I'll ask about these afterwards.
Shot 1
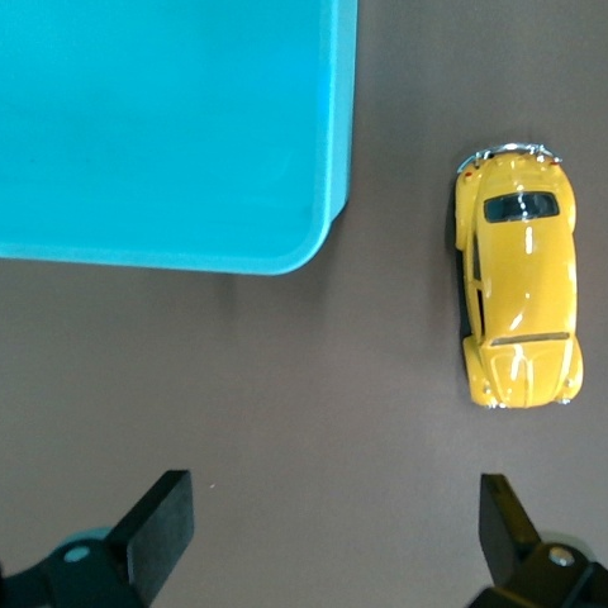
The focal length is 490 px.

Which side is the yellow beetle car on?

right

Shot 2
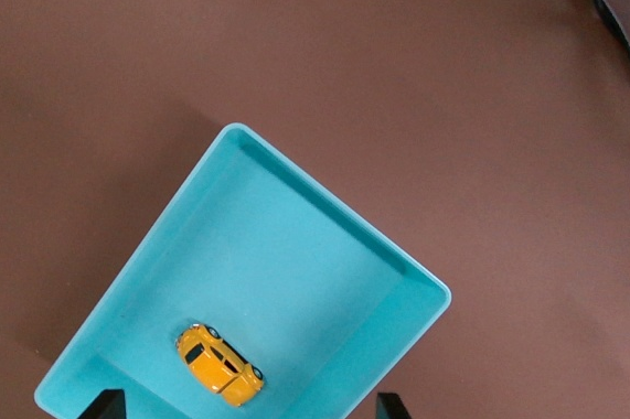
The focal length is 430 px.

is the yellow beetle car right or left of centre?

left

